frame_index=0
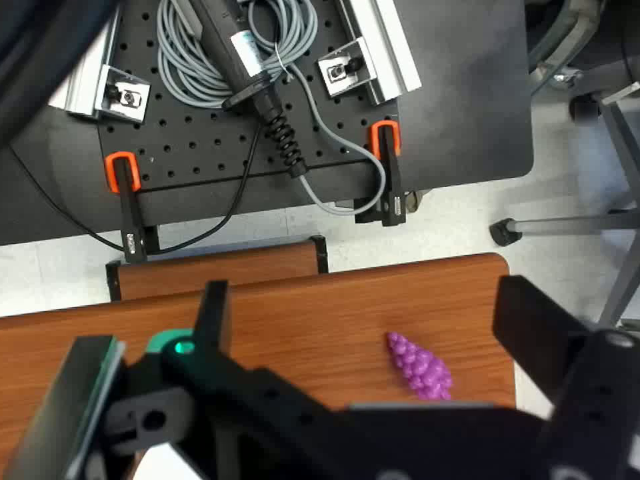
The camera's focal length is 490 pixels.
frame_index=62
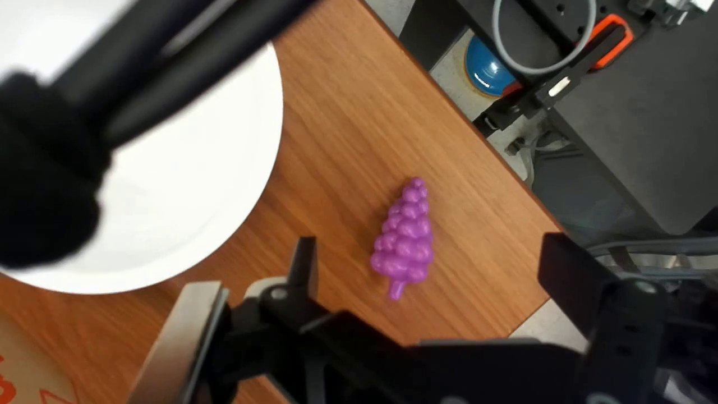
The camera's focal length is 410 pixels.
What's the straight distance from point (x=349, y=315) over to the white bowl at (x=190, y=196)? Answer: Taking depth into account, point (x=349, y=315) and the white bowl at (x=190, y=196) are 22.0 cm apart.
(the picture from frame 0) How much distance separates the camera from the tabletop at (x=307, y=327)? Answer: The camera is separated from the tabletop at (x=307, y=327) by 48.8 cm.
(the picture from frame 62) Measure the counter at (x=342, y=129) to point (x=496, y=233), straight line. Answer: The direct distance between the counter at (x=342, y=129) and point (x=496, y=233) works out to 13.9 cm.
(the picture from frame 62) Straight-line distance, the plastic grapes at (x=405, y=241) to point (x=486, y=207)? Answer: The distance from the plastic grapes at (x=405, y=241) to point (x=486, y=207) is 7.4 cm.
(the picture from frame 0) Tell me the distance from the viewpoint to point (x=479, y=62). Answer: The camera is separated from point (x=479, y=62) by 54.0 cm.
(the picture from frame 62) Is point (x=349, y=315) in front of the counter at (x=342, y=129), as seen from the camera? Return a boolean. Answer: True
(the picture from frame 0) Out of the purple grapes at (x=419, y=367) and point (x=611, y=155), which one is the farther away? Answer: Of the purple grapes at (x=419, y=367) and point (x=611, y=155), the more distant from the viewpoint is point (x=611, y=155).
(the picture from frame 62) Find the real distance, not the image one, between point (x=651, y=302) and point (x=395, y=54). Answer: The estimated distance from point (x=395, y=54) to point (x=651, y=302) is 24.0 cm.
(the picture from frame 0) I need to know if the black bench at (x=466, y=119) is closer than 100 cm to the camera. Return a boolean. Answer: True
